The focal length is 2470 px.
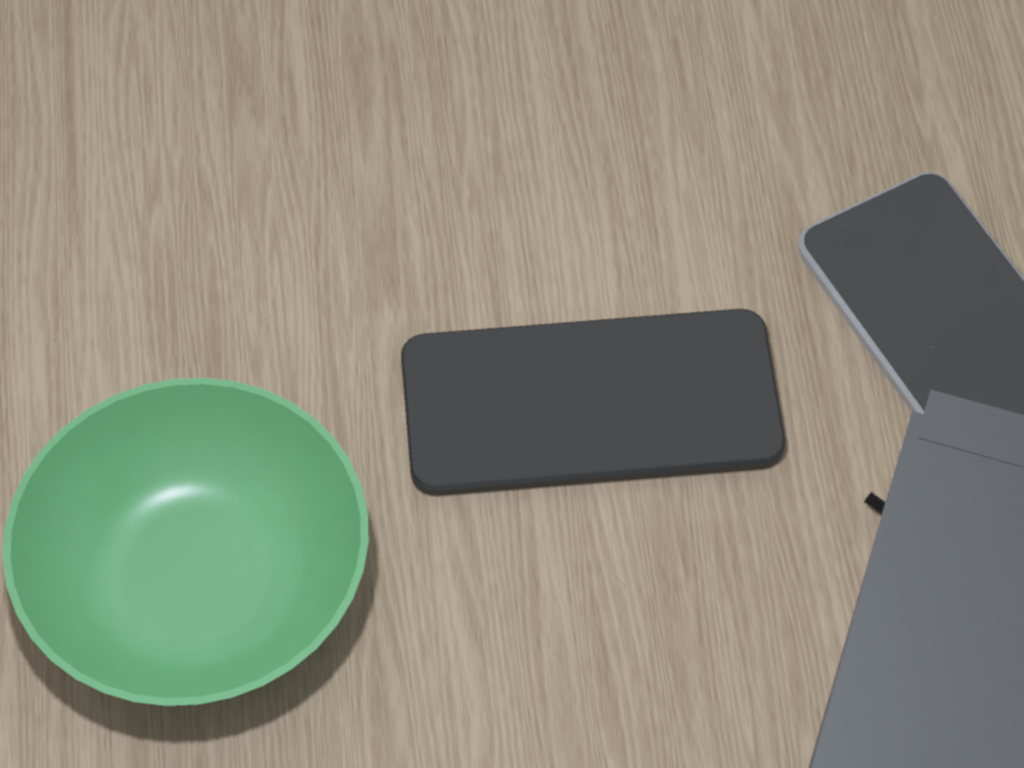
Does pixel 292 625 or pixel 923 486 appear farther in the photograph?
pixel 292 625

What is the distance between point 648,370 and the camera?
1049 millimetres

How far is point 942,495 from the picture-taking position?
70.2cm

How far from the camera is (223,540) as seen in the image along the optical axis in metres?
1.013

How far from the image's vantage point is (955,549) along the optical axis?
693 mm

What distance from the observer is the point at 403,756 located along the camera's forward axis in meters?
0.971

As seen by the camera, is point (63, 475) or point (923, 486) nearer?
point (923, 486)

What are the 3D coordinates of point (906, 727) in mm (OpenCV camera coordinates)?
(106, 93, 667)

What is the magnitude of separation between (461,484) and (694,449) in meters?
0.098

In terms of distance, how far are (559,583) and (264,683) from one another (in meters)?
0.135

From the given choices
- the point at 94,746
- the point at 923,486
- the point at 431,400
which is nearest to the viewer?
the point at 923,486

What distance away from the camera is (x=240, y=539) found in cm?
101.3

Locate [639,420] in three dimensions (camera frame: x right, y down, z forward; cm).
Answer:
(5.3, 1.5, 103.7)

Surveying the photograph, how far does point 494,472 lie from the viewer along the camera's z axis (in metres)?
1.024

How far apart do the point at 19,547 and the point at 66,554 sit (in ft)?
0.085

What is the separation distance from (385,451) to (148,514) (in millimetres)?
102

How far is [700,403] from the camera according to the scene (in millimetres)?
1041
